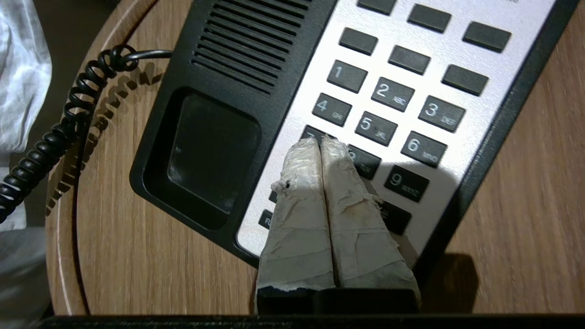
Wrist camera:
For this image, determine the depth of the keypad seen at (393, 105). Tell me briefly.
It's 11.9 centimetres away.
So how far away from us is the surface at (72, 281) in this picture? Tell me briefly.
The camera is 19.4 centimetres from the surface at (72, 281).
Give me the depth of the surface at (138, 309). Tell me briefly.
The depth is 18.3 centimetres.
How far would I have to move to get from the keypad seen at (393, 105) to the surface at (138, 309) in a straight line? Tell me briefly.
Straight line: 19.1 centimetres.
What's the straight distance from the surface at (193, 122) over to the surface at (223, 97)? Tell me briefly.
That's roughly 2.6 centimetres.
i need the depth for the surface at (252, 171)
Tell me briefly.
13.9 centimetres.
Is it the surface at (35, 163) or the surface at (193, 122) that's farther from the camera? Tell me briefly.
The surface at (35, 163) sits farther back.
